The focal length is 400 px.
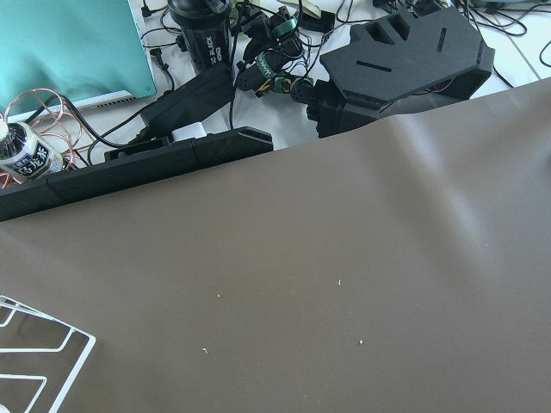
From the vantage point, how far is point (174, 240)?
20.15 inches

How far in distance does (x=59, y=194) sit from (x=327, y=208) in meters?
0.349

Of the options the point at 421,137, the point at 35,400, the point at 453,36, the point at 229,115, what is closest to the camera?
the point at 35,400

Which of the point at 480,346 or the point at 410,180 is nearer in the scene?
the point at 480,346

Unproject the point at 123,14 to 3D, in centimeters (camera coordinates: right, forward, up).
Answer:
(-22.4, 58.7, 28.6)

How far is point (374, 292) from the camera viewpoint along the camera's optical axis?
0.479 m

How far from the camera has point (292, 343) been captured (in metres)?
0.458

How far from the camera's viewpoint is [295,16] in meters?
0.740

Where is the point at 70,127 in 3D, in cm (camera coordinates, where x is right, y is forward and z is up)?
(-34.3, 66.7, 13.5)

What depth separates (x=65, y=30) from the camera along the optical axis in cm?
57.7

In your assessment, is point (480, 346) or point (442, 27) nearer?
point (480, 346)

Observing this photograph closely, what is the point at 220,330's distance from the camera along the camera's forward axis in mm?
465

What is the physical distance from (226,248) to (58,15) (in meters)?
0.404

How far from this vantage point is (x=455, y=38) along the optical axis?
0.616m

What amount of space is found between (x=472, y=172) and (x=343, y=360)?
0.305 meters

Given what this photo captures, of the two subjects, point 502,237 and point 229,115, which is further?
point 229,115

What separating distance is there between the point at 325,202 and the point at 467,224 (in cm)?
18.3

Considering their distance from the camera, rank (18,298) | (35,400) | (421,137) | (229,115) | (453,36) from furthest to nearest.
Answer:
1. (229,115)
2. (453,36)
3. (421,137)
4. (18,298)
5. (35,400)

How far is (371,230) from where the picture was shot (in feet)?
1.680

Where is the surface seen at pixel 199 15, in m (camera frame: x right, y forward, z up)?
(-0.116, 0.604, 0.293)

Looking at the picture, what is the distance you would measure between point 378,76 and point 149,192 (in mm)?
367

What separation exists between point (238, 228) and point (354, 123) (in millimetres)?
238

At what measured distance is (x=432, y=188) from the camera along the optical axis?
0.534 meters
